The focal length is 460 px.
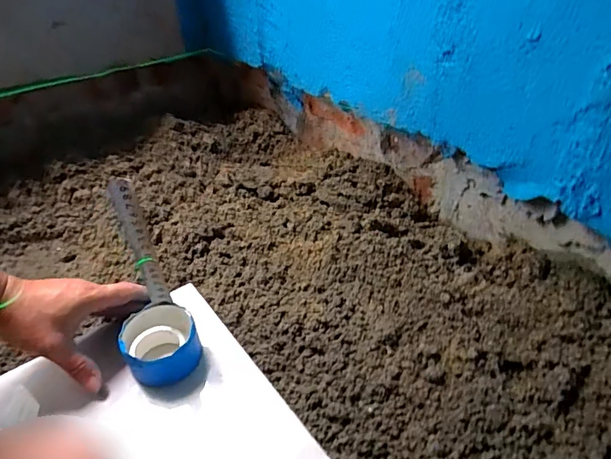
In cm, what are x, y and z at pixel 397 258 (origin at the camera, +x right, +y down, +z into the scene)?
(11.1, 3.4, 55.0)

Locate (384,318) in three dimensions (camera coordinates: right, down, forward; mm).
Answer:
(90, 102, 528)

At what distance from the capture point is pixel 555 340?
0.438 metres

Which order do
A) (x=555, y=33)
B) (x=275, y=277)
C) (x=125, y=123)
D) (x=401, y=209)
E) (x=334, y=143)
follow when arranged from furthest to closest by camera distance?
(x=125, y=123)
(x=334, y=143)
(x=401, y=209)
(x=275, y=277)
(x=555, y=33)

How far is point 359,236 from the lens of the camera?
0.586 meters

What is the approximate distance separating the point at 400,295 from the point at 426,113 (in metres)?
0.236

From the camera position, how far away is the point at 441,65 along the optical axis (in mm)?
539

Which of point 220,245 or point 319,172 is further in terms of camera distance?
point 319,172

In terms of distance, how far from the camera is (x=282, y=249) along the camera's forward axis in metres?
0.613

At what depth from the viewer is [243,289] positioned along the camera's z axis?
1.856 ft

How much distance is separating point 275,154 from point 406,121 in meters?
0.324

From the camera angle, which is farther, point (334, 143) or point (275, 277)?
point (334, 143)

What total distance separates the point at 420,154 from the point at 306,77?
23.2cm

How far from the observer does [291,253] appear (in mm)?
608

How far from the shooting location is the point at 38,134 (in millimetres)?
846

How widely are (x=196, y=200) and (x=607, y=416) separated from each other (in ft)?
1.807

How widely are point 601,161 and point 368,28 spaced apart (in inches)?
13.60

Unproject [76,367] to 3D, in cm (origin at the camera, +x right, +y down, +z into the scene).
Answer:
(-22.1, 13.3, 44.3)

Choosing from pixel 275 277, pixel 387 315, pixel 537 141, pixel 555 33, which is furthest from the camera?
pixel 275 277

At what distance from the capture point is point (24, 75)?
2.571ft

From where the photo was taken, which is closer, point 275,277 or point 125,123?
point 275,277

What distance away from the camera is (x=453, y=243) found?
0.549m

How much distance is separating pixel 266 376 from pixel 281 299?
0.107 m
